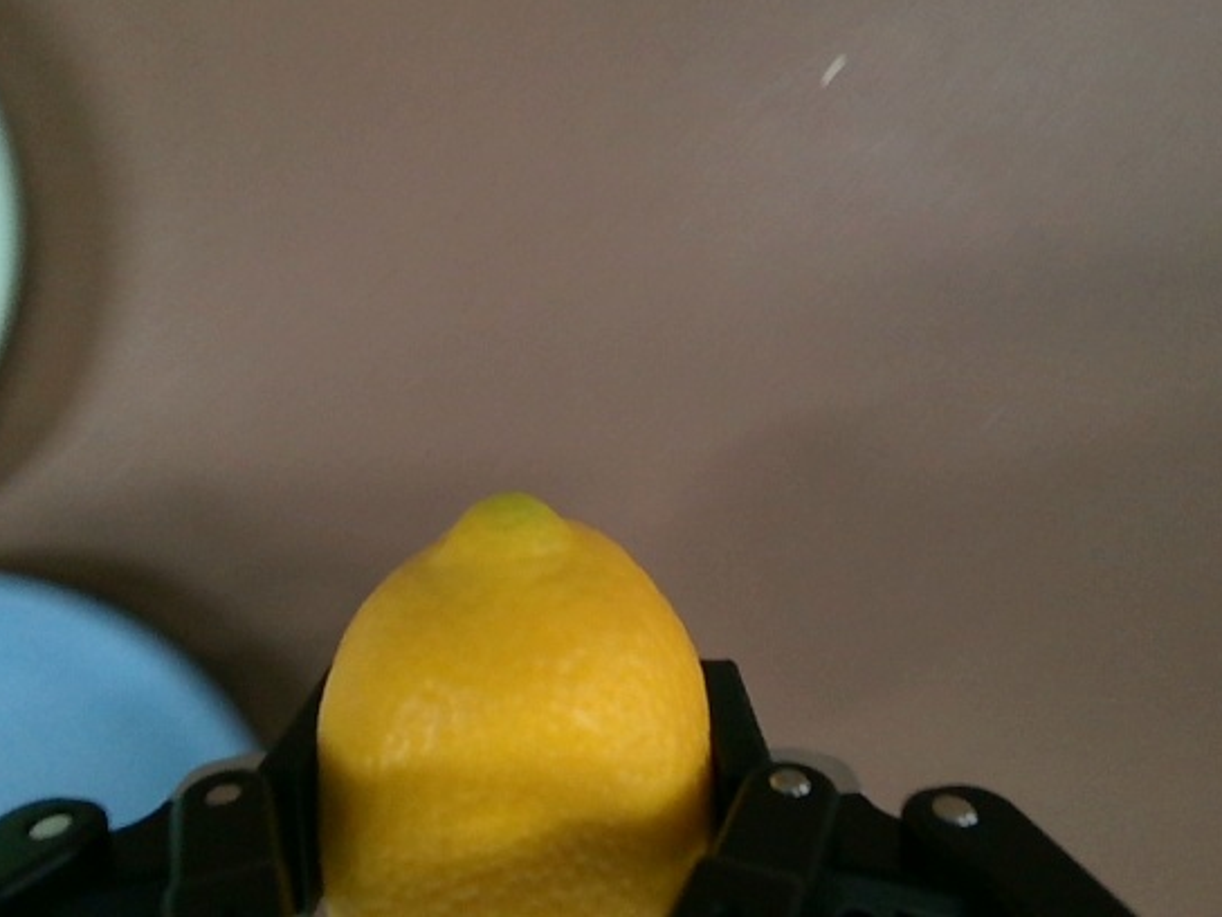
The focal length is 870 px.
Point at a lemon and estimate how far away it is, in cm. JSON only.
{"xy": [513, 718], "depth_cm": 11.1}
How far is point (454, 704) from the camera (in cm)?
11.2
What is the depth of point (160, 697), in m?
0.254
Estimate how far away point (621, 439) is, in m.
0.266
